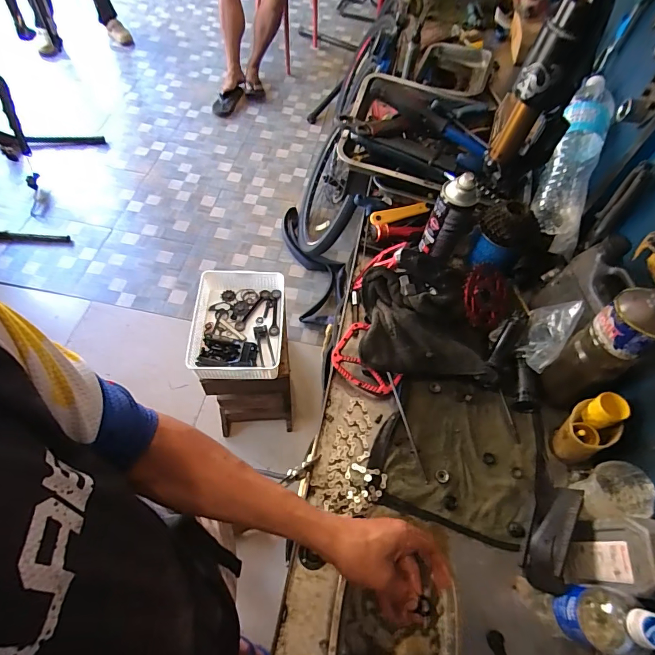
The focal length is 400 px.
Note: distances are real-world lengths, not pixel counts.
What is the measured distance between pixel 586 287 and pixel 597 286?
14mm

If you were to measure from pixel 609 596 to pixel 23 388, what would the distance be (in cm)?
57.3

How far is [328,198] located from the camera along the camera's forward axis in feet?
6.162

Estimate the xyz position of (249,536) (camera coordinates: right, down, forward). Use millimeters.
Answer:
(-251, 679, 1270)

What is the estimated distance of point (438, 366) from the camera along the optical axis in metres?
0.624

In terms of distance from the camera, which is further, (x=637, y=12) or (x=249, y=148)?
(x=249, y=148)

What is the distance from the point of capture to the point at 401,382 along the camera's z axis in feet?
2.049

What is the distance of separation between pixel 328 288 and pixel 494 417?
1.265 metres

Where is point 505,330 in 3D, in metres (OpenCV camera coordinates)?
(0.302, 0.005, 0.672)

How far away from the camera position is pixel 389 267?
676mm

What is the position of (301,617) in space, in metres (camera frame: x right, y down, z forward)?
(-0.032, 0.358, 0.480)

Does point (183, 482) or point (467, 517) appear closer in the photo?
point (183, 482)

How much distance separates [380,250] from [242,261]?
48.40 inches

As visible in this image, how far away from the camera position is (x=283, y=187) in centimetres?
215.2

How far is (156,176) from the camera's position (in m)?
2.088

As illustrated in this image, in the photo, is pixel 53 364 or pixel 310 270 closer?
pixel 53 364

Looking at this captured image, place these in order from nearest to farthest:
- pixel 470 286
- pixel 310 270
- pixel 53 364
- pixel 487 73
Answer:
1. pixel 53 364
2. pixel 470 286
3. pixel 487 73
4. pixel 310 270

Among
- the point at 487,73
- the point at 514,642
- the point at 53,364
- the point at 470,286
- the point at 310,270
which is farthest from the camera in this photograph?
the point at 310,270

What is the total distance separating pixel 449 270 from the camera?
694 mm

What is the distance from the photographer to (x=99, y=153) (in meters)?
2.139

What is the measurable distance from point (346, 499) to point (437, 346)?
0.875 ft

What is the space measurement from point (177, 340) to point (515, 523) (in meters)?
1.418

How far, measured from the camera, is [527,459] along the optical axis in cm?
59.0
